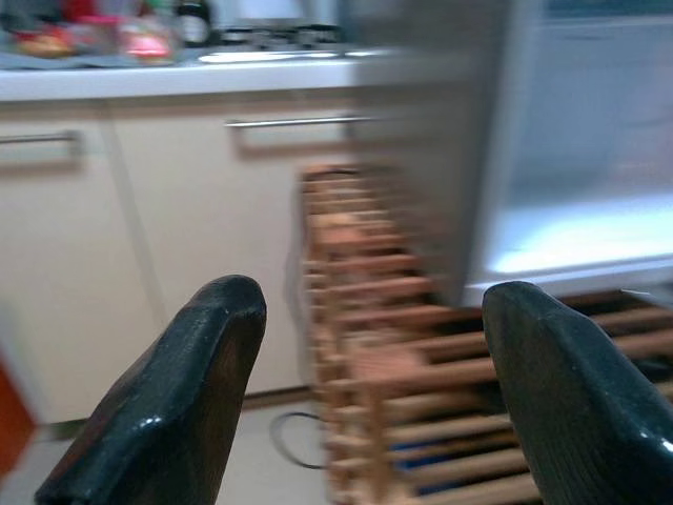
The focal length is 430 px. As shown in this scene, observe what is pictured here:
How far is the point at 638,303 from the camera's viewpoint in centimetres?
40.6

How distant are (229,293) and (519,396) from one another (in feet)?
0.201

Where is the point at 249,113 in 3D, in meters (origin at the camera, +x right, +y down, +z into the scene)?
(-0.146, -0.230, 0.685)

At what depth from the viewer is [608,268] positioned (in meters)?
0.396

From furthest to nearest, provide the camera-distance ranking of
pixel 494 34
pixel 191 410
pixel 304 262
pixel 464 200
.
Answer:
pixel 304 262
pixel 464 200
pixel 494 34
pixel 191 410

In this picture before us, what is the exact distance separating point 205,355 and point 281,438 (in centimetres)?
97.8

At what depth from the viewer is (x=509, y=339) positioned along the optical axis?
0.298 ft

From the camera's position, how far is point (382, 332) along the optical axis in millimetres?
377

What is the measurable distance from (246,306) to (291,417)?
0.992 m

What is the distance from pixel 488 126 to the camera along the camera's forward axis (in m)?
0.315

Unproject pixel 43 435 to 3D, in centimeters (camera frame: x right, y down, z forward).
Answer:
(-67.8, 40.7, 97.5)

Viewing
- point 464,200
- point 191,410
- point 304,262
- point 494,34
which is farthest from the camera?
point 304,262

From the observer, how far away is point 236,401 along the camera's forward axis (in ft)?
0.269

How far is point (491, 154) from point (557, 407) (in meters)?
0.279

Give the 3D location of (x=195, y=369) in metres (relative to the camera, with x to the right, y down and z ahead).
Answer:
(-0.022, 0.017, 0.064)

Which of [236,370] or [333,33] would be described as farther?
[333,33]

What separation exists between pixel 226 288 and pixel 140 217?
71.7 centimetres

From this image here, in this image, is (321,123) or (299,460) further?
(299,460)

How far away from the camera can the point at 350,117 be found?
2.368 ft

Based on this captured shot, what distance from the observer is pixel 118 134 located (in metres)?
0.654

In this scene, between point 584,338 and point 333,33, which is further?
point 333,33

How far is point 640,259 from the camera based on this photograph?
1.347 ft
